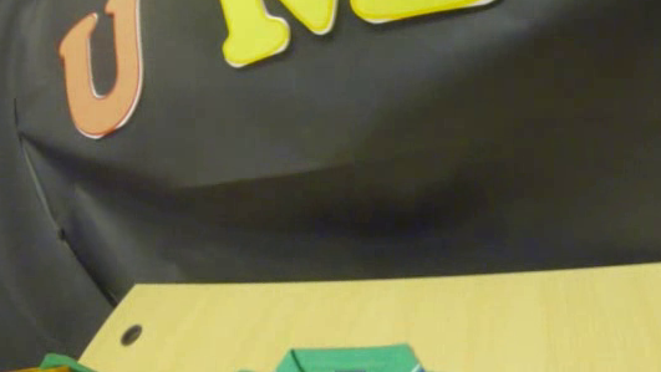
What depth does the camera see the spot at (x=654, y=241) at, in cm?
Around 34.7 cm.
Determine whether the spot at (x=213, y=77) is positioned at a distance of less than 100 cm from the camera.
Yep
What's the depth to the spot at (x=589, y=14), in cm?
Its depth is about 26.9 cm.
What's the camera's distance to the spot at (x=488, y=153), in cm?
The spot at (x=488, y=153) sits about 39.4 cm away.
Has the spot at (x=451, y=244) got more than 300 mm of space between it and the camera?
Yep
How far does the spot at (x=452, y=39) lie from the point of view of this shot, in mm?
345 mm.
